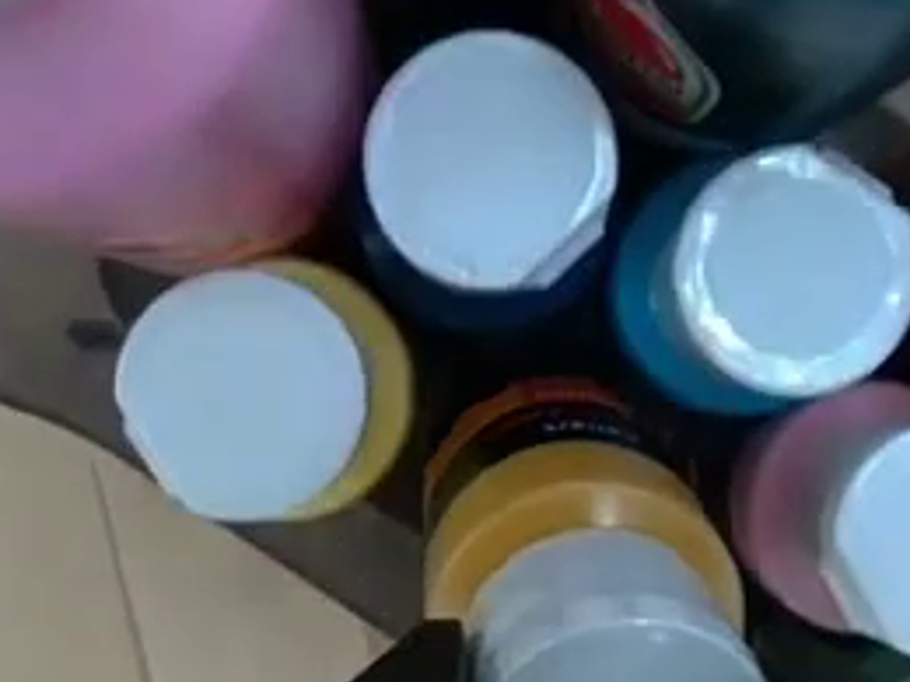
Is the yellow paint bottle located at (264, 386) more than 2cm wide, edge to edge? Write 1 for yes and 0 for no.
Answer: 1
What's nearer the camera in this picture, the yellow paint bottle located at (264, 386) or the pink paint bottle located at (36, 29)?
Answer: The pink paint bottle.
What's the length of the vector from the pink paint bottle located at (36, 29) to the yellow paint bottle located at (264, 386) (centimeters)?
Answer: About 4.8cm.
